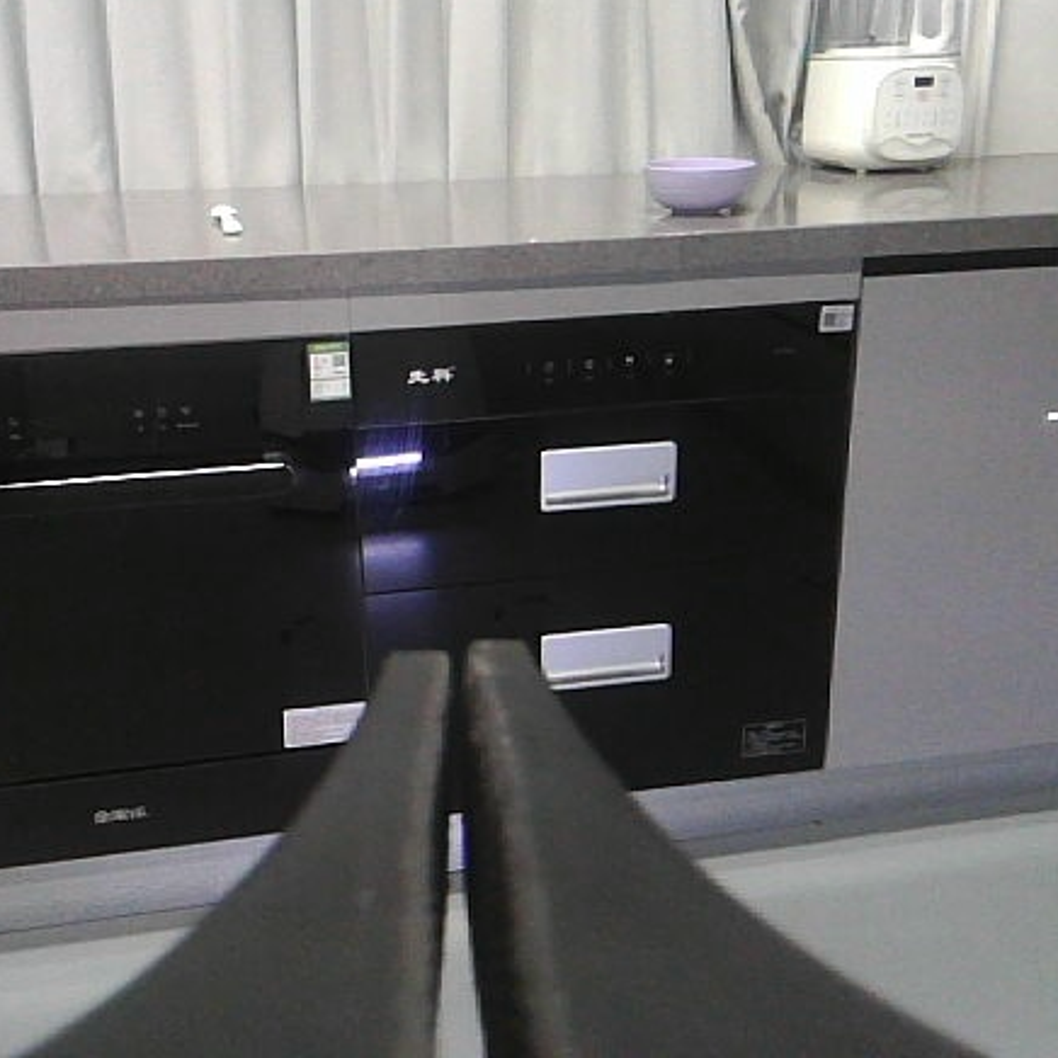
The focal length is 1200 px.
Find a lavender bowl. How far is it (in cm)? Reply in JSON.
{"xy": [695, 185], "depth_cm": 138.8}
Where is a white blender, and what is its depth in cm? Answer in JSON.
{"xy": [882, 74], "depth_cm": 171.8}
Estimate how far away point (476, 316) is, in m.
1.30
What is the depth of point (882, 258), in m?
1.36
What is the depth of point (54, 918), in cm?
144.5
